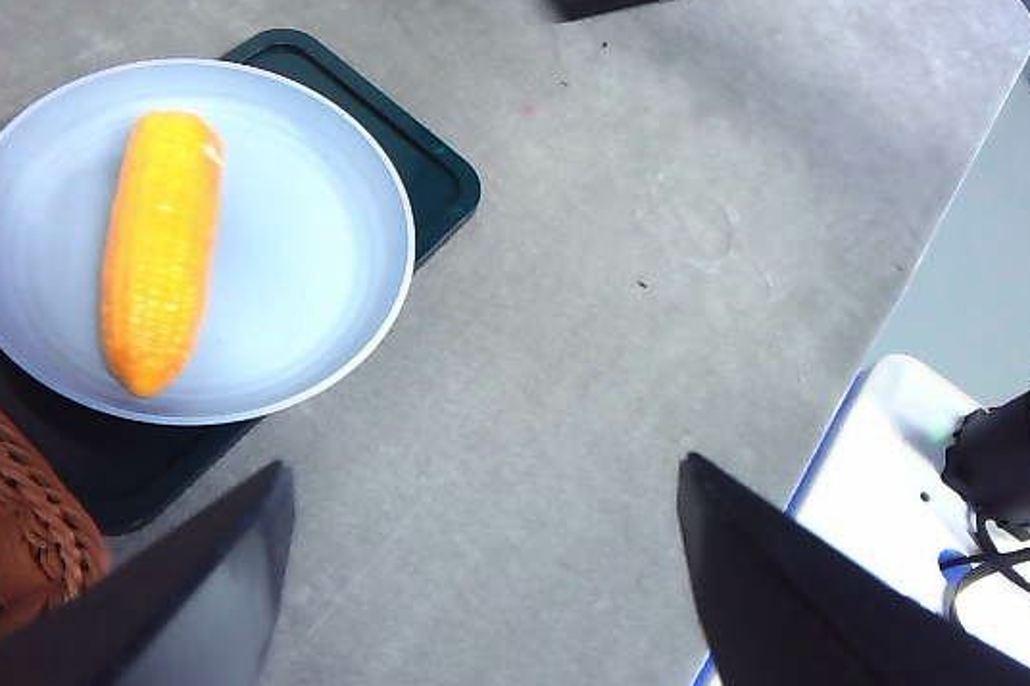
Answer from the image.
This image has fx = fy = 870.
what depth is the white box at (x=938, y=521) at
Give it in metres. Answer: 0.473 m
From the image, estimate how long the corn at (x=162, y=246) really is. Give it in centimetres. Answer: 13.9 cm
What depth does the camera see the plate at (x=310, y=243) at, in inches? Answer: 17.9 in
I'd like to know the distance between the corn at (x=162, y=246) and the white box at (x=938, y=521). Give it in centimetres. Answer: 42.2 cm
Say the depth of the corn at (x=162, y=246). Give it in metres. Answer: 0.387 m
